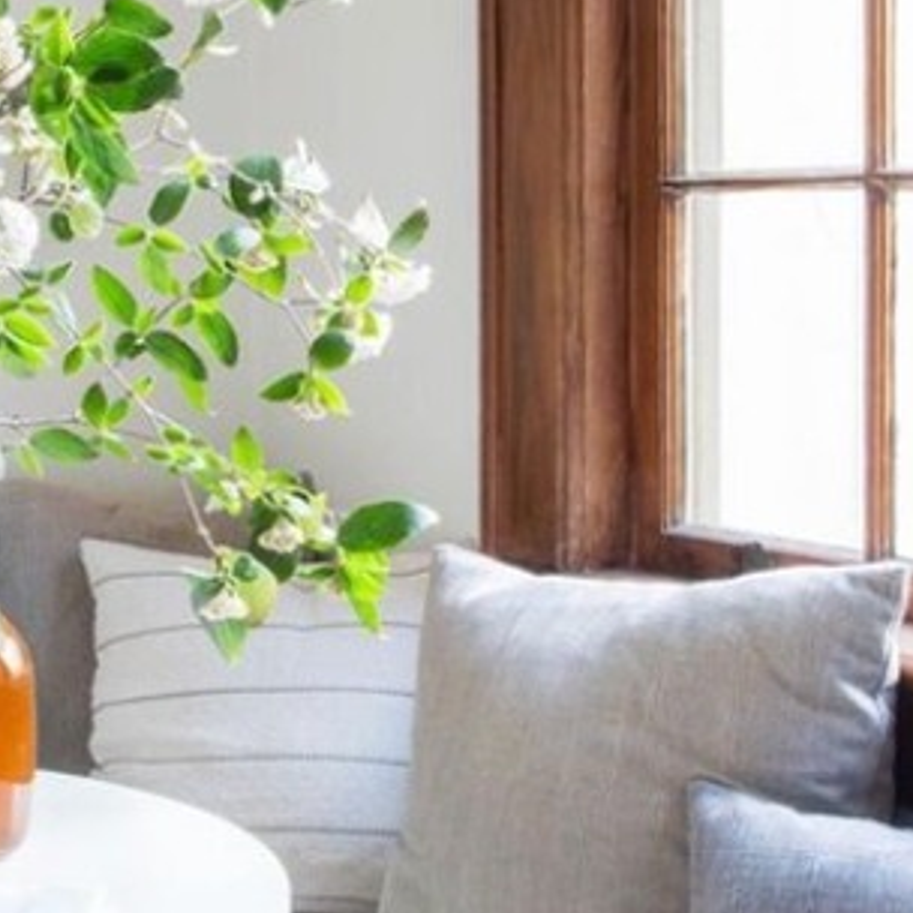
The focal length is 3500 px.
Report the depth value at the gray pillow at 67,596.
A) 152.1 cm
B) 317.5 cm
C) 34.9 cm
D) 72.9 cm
B)
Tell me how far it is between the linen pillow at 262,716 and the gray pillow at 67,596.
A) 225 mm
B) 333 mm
B)
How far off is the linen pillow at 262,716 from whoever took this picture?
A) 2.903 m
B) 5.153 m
A)
